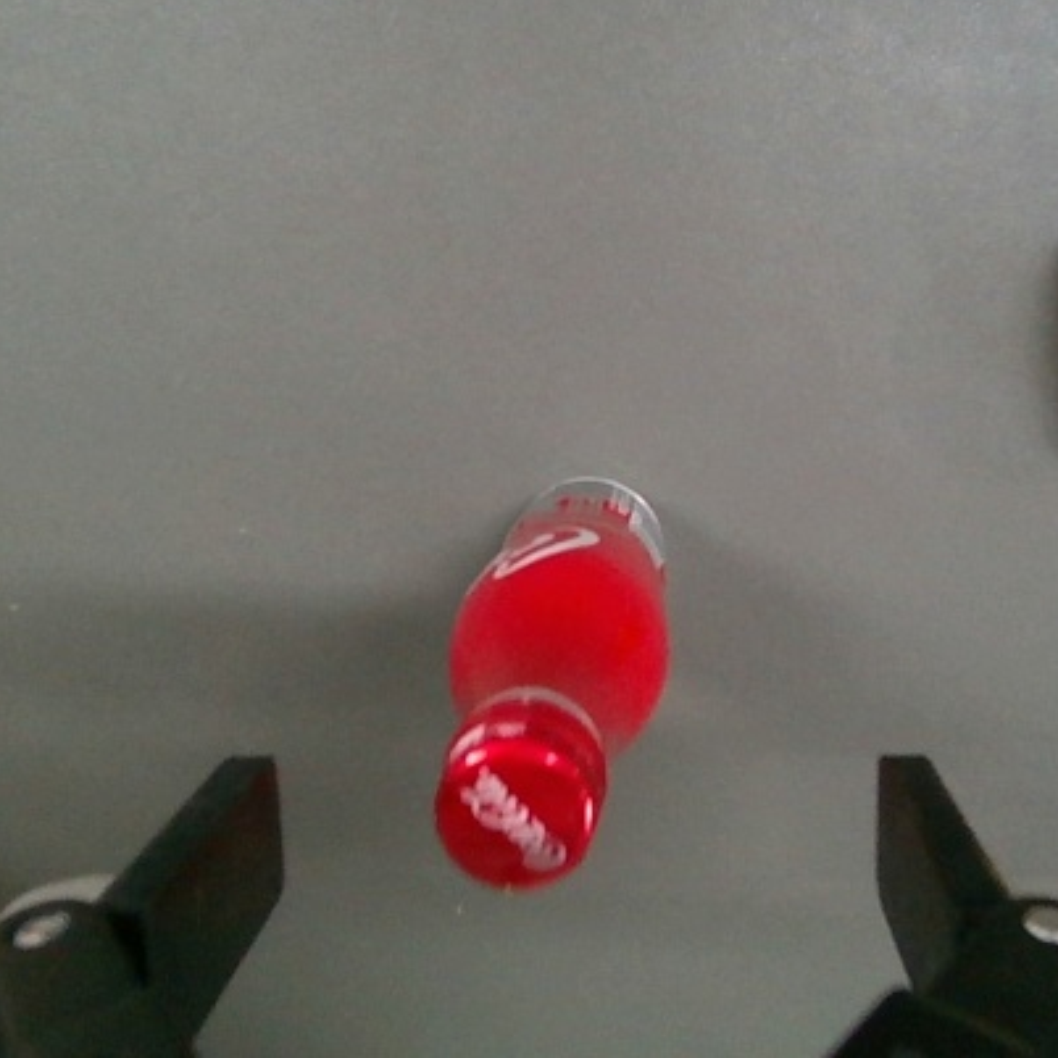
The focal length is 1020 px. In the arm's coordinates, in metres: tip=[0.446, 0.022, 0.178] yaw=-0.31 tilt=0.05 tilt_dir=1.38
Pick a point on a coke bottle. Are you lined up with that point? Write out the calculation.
Coke bottle: at (561, 648)
Where the gripper would land: (572, 750)
Error right in the picture ≈ -0.005 m
Error up in the picture ≈ 0.006 m
Picture right, in the arm's axes = (cos(yaw), sin(yaw)) = (cos(-0.31), sin(-0.31)) = (0.952, -0.305)
Picture up, in the arm's axes = (-sin(yaw), cos(yaw)) = (0.305, 0.952)
Move = error right · picture right + error up · picture up = -0.005 · (0.952, -0.305) + 0.006 · (0.305, 0.952) = (-0.003, 0.007) m
Goal = tip + move = (0.446, 0.022) + (-0.003, 0.007) = (0.443, 0.029) m
Distance to move = √((-0.003)² + 0.007²) = 0.008 m
Lined up (within 0.02 m)? 0.008 < 0.02, so yes
